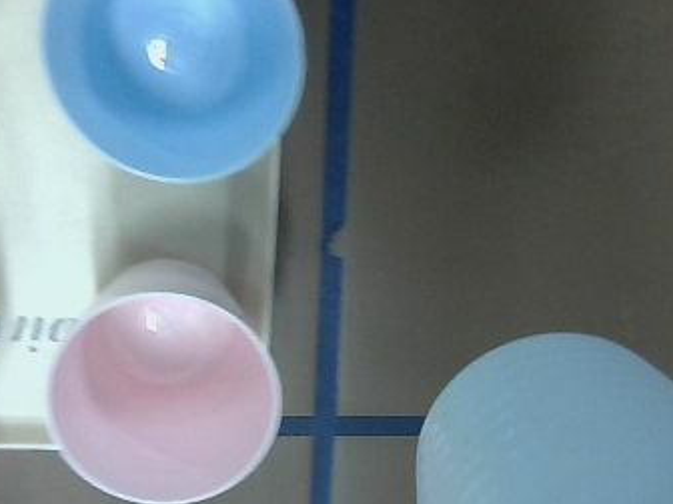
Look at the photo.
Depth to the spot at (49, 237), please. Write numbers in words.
three hundred fifty-six millimetres
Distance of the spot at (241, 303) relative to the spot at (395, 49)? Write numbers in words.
one hundred fifteen millimetres
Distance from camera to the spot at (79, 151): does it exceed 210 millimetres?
yes
